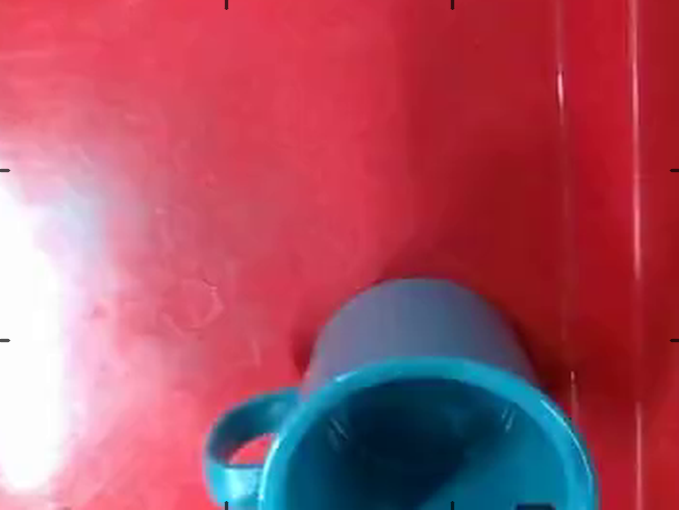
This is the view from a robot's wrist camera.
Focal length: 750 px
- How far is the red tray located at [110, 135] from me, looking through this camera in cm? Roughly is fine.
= 22
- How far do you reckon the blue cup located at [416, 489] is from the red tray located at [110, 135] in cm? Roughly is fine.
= 14
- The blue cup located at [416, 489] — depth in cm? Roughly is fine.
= 23
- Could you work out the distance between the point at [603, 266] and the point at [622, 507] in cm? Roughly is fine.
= 7
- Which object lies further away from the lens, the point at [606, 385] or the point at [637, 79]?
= point at [606, 385]
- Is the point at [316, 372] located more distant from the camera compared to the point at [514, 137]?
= no
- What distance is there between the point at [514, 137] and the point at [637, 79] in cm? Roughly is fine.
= 4
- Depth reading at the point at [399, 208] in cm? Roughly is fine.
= 22
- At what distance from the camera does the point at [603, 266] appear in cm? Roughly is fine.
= 20
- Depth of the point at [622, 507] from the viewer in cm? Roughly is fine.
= 22
